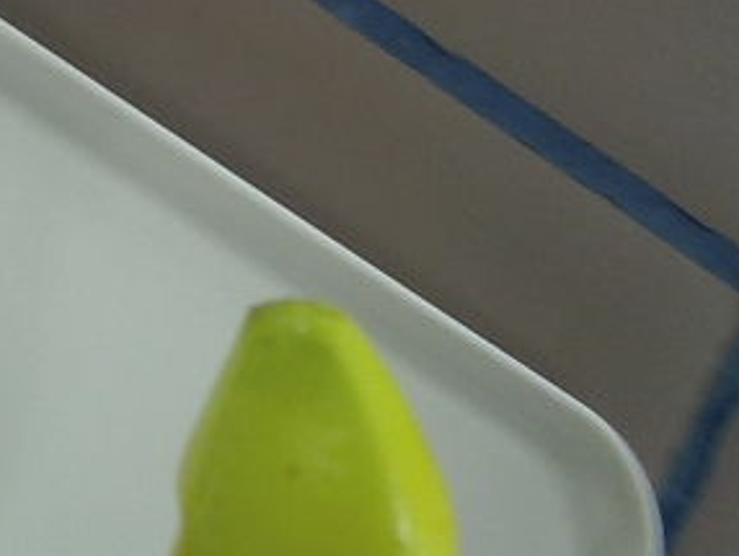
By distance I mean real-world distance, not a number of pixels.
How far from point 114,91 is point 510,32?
0.10 m

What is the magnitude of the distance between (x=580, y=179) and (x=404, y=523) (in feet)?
0.53

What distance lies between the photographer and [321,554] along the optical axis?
14.5cm

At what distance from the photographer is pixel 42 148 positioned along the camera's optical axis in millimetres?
262

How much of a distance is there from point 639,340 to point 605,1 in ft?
0.27

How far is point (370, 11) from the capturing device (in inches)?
11.20

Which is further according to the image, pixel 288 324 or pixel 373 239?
pixel 373 239

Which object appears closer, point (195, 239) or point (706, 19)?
point (195, 239)

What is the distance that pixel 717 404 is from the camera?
29.6 centimetres

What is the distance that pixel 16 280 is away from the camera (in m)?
0.26

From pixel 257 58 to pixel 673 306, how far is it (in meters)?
0.11

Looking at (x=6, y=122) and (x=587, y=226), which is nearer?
(x=6, y=122)

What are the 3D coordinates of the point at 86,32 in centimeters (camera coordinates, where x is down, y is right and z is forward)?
(-5.6, -6.5, 26.8)

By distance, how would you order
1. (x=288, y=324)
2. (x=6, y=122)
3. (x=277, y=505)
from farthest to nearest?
(x=6, y=122)
(x=288, y=324)
(x=277, y=505)

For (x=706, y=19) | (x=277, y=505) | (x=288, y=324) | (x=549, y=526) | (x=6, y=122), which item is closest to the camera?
(x=277, y=505)

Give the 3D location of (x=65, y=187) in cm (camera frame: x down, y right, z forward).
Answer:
(-2.0, -6.8, 26.3)

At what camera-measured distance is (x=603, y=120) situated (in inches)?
11.64

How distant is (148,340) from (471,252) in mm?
78

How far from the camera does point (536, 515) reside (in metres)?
0.28

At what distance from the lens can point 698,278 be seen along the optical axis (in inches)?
11.73

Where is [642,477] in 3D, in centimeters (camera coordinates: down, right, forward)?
(4.4, 6.0, 28.7)

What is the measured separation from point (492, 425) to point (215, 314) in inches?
2.65

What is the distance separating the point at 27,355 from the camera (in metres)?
0.26
